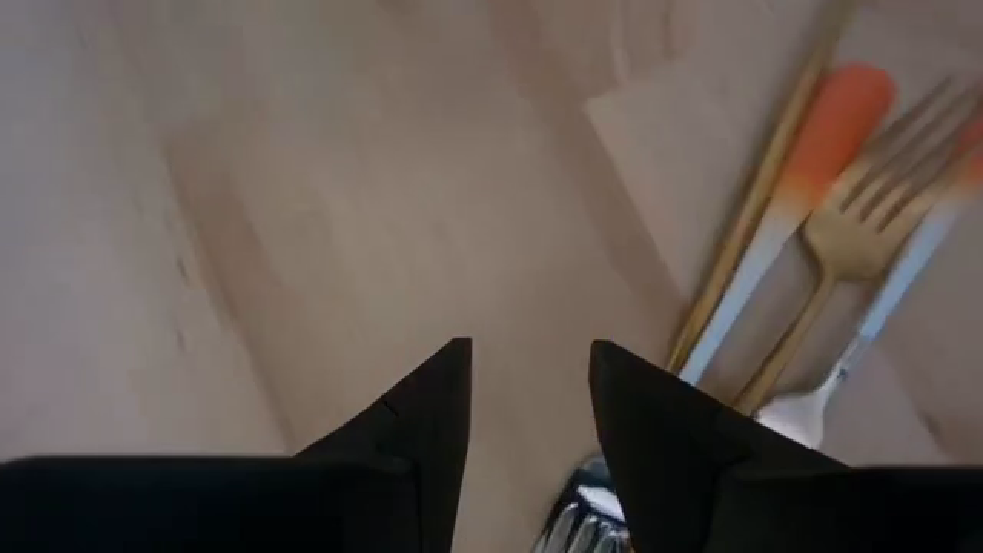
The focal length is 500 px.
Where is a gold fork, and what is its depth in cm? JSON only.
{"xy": [885, 191], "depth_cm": 15.3}
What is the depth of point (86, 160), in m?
0.180
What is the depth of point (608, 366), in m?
0.092
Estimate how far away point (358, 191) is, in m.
0.169
